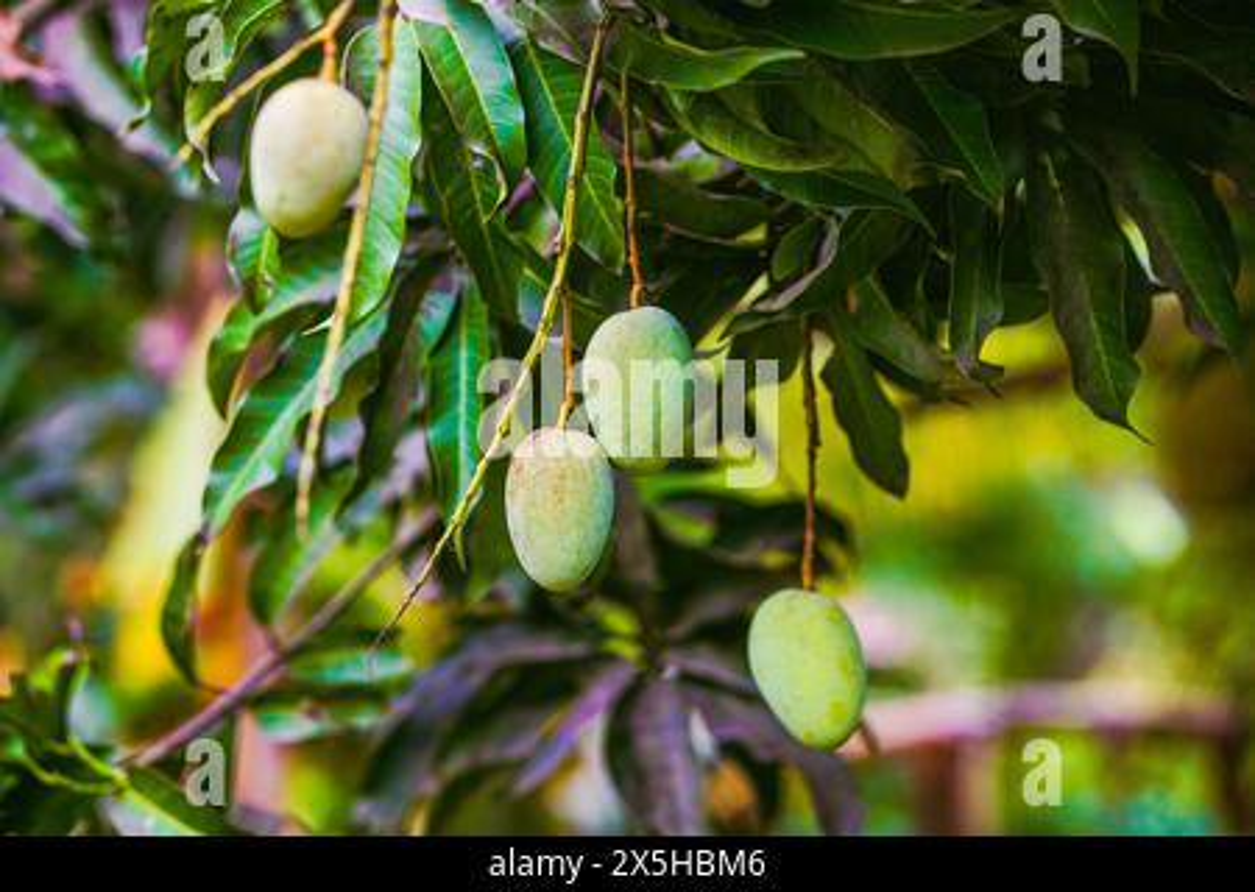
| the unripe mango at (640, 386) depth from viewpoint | 1.4 m |
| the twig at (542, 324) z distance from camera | 1.4 m |
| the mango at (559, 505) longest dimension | 0.1 m |
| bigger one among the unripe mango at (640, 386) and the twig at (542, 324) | the twig |
